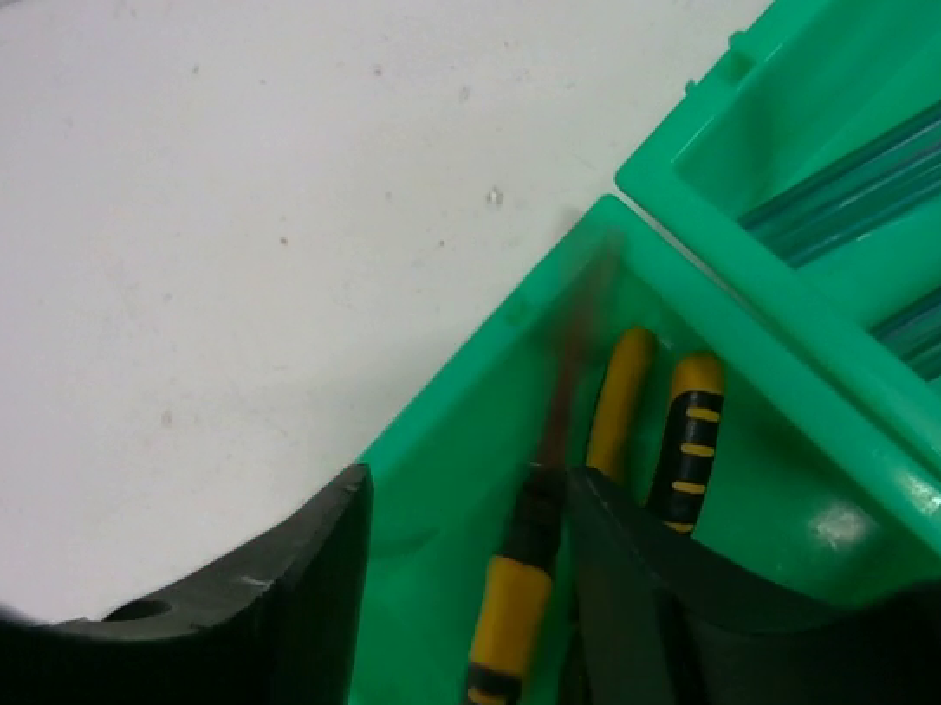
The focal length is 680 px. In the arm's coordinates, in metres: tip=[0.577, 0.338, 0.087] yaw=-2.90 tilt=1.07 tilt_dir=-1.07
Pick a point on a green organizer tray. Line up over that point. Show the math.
Green organizer tray: pixel (870, 37)
Going straight down, the gripper lands at: (546, 484)
Offset right in the image: about 0.092 m
Offset up in the image: about 0.110 m
Image right, in the arm's axes = (cos(yaw), sin(yaw)) = (cos(-2.90), sin(-2.90)) = (-0.971, -0.239)
Image up, in the arm's axes = (-sin(yaw), cos(yaw)) = (0.239, -0.971)
Move = offset right * image right + offset up * image up = 0.092 * (-0.971, -0.239) + 0.110 * (0.239, -0.971) = (-0.063, -0.129) m
Goal = tip + move = (0.577, 0.338) + (-0.063, -0.129) = (0.514, 0.209) m
Length of the move = sqrt((-0.063)^2 + (-0.129)^2) = 0.144 m
Lined up already (within 0.02 m)? 0.144 >= 0.02, so no
